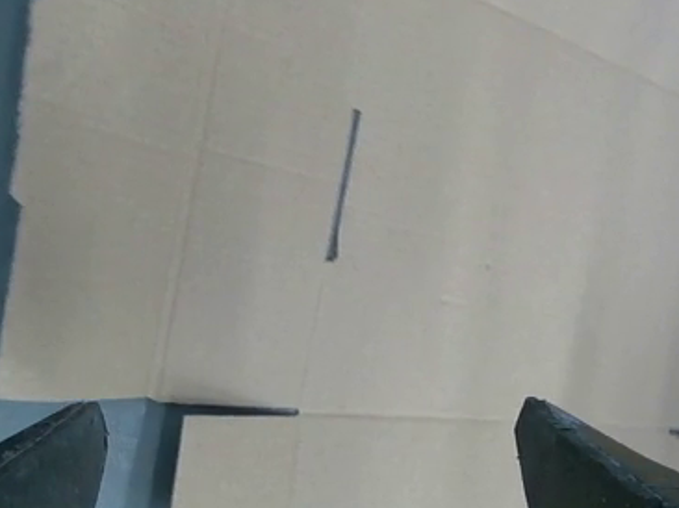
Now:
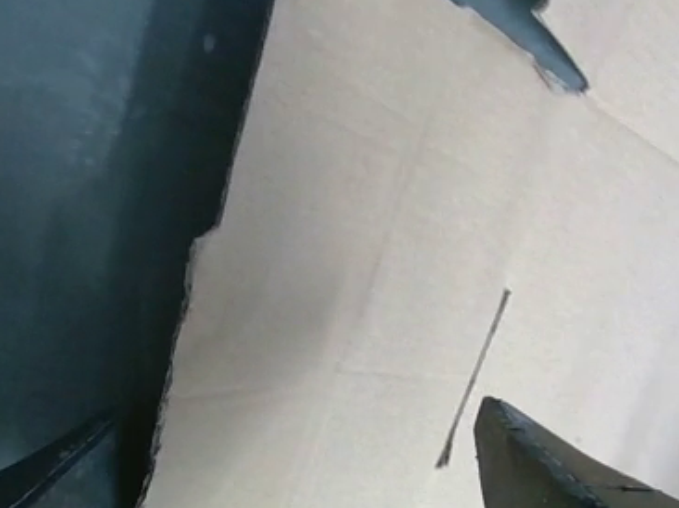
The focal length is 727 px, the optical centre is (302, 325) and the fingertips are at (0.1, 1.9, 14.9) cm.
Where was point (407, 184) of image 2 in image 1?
[225, 7]
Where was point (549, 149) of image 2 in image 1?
out of view
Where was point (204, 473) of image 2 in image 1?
[79, 212]
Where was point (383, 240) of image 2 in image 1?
[215, 49]
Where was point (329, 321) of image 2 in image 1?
[181, 107]
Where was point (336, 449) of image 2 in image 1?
[217, 220]
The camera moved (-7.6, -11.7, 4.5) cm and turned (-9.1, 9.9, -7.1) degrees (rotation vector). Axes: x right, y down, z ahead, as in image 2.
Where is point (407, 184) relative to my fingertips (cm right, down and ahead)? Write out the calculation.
Match in image 1: (225, 7)
Lens distortion: small
Corrected for the turn = (225, 7) rotated by (9.1, -9.9, 7.1) degrees = (134, -172)
Shift in y = -172 - 184 = -356 px
Pixels from centre = -172 - 325 = -497 px
Depth = (focal length × move down - pixels from centre × move ahead) / shift = (727 × (-11.7) - (-497) × 4.5) / (-356) = (-8505.9 - (-2236.5)) / (-356) = -6269.4 / (-356) = 17.6 cm
Right of the camera = (x - centre x) × depth / focal length = (407 - 302) × 17.6 / 727 = 2.5 cm
Down from the camera = (y - centre y) × depth / focal length = (184 - 325) × 17.6 / 727 = -3.4 cm
From the fingertips = (right, down, depth) - fingertips = (2.5, -3.4, 17.6) - (0.1, 1.9, 14.9) = (2.4, -5.3, 2.7) cm
Would the fingertips close on that exact spot? no
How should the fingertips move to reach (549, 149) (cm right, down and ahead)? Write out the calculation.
Match in image 1: out of view, so can't triangulate
Depth by eye ≈ 20.7 cm
Right of the camera = (x - centre x) × depth / focal length = (549 - 302) × 20.7 / 727 = 7.0 cm
Down from the camera = (y - centre y) × depth / focal length = (149 - 325) × 20.7 / 727 = -5.0 cm
From the fingertips = (right, down, depth) - fingertips = (7.0, -5.0, 20.7) - (0.1, 1.9, 14.9) = (6.9, -6.9, 5.8) cm
Would the fingertips close on that exact spot? no
